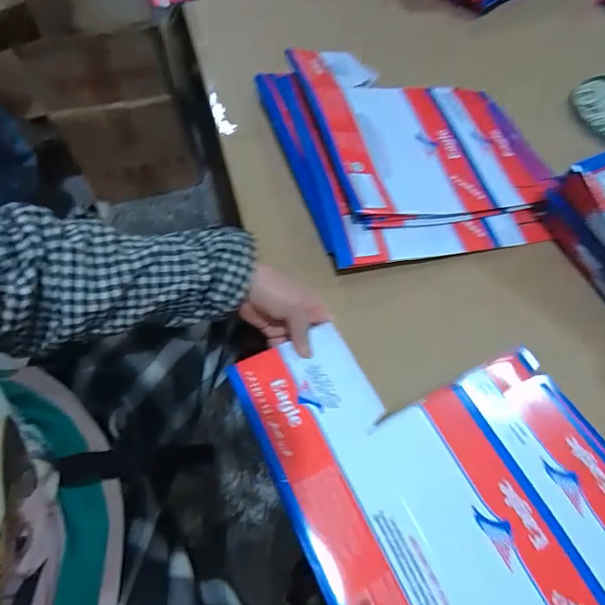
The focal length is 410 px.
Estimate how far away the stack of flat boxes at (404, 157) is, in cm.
56.5
